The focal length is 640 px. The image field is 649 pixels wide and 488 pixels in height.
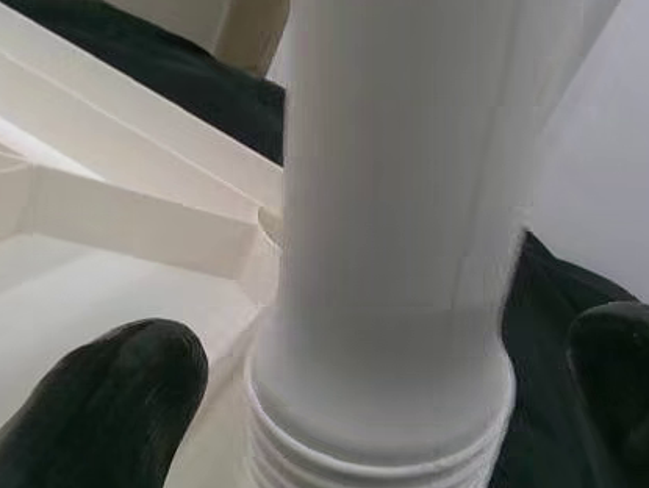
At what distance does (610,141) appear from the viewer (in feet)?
1.580

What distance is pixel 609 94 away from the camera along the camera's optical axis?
0.477m

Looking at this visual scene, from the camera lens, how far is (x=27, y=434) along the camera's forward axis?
0.212 ft

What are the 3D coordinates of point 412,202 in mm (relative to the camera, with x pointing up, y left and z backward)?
(5, -10, -73)

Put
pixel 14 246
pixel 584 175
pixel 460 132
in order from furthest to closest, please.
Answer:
1. pixel 584 175
2. pixel 14 246
3. pixel 460 132

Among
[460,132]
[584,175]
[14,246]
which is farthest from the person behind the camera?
[584,175]

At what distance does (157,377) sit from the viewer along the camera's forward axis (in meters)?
0.082

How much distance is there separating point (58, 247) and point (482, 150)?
0.749 ft

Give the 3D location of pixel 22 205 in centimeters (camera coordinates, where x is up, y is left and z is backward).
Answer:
(1.5, 12.3, -25.8)

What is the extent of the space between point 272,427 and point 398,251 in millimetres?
33

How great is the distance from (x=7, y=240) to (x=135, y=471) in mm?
209

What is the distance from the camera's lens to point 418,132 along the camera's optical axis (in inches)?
2.71

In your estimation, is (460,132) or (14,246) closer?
(460,132)

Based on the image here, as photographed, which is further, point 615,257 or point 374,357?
point 615,257

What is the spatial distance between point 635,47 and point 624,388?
0.453 metres

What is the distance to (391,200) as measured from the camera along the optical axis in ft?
0.240

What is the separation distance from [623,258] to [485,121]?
0.477 m

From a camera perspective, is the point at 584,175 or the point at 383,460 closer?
the point at 383,460

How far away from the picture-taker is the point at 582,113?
48.6 centimetres

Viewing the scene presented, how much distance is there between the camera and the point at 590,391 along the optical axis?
90 millimetres

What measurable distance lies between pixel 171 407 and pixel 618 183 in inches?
18.76

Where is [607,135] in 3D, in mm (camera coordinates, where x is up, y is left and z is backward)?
(83, -217, -482)

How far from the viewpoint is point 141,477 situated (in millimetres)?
73
